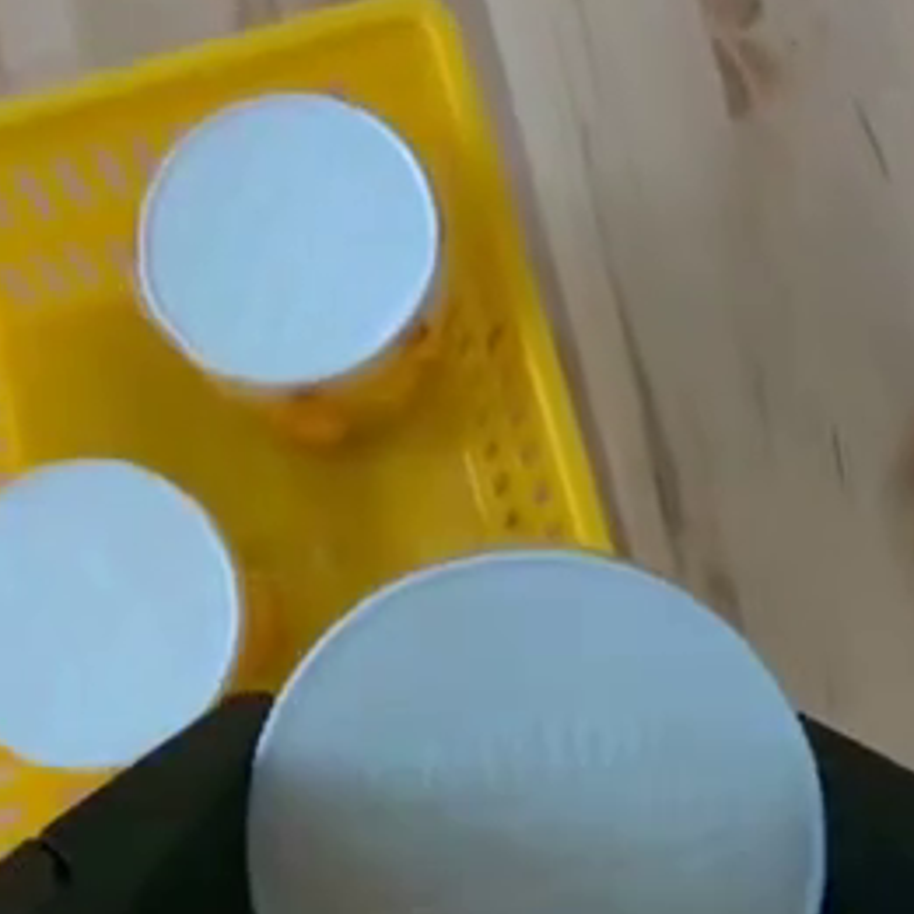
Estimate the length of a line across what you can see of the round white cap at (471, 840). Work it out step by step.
Physical size: about 4.3 cm
Opposite edges: (250, 840), (821, 840)
Size in the image = 821 - 250 = 571 px
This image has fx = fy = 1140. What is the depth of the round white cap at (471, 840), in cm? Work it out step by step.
Distance = focal length * physical size / size in the image = 1140 * 4.3 / 571 = 8.6 cm
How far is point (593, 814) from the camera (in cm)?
8.5
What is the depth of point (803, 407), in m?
0.23
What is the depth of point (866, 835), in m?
0.08
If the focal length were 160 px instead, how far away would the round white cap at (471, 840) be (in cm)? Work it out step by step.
Distance = focal length * physical size / size in the image = 160 * 4.3 / 571 = 1.2 cm
